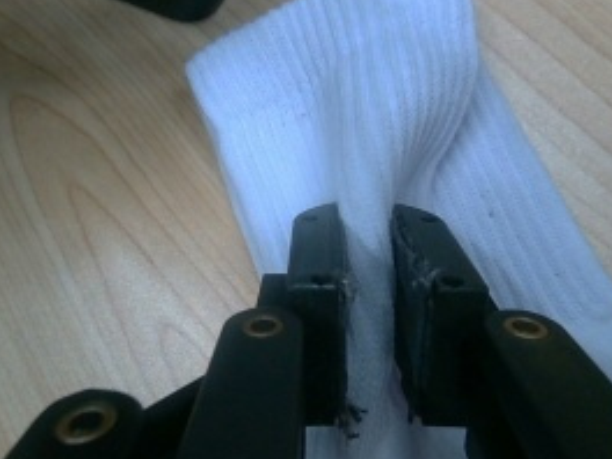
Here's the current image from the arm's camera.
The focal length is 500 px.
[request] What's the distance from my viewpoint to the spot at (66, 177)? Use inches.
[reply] ~5.6 inches.
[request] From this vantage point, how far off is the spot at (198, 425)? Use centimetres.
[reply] ~5.4 centimetres.
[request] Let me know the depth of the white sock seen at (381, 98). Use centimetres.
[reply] ~10.0 centimetres.
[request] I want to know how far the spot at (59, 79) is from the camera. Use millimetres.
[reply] ~154 millimetres.
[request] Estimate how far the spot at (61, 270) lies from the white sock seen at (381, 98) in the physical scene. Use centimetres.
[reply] ~9.5 centimetres.
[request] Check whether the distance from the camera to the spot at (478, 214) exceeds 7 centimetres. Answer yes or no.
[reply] Yes.
